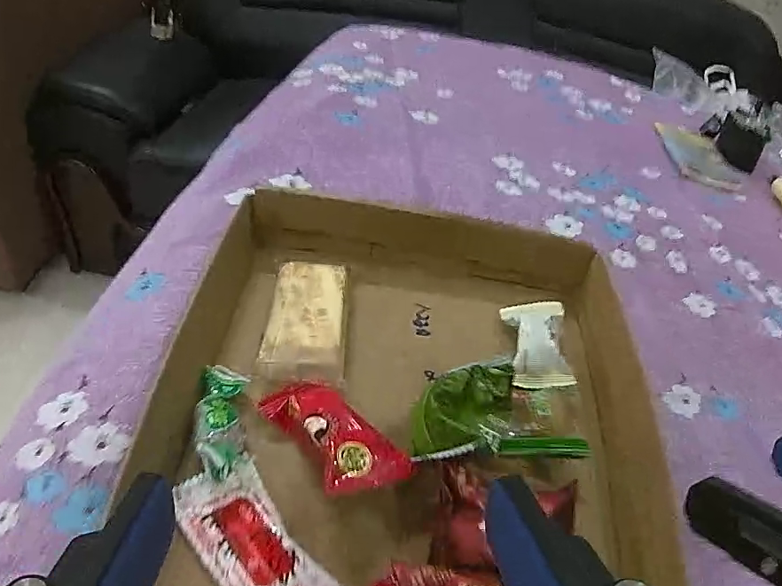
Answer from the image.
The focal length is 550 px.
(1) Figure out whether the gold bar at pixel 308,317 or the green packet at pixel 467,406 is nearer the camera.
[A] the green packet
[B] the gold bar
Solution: A
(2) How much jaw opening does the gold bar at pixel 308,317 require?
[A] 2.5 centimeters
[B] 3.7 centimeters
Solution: B
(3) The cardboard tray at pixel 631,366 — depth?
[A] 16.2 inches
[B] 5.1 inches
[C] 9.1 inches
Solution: C
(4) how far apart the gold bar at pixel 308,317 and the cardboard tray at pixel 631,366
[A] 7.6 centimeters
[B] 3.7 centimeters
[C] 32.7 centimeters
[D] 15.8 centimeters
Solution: D
